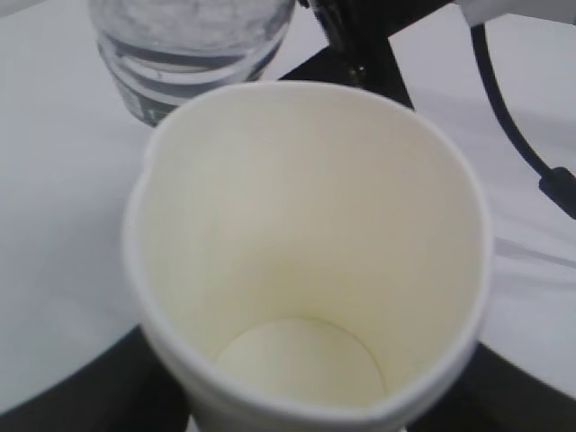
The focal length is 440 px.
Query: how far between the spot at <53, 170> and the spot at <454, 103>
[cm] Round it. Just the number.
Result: 30
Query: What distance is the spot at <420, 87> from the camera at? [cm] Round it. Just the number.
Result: 38
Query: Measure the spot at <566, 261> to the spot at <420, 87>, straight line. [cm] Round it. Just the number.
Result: 20
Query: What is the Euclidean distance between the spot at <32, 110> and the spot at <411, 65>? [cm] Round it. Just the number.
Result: 32
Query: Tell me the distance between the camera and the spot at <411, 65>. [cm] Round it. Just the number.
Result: 42
